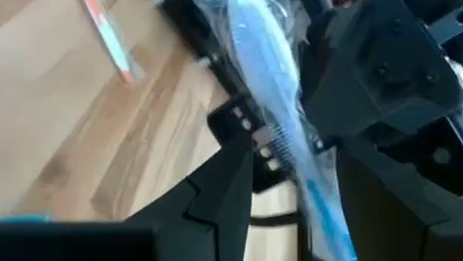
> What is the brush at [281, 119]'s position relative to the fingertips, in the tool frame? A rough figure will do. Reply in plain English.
Roughly 0.00 meters left, 0.01 meters up and 0.00 meters back.
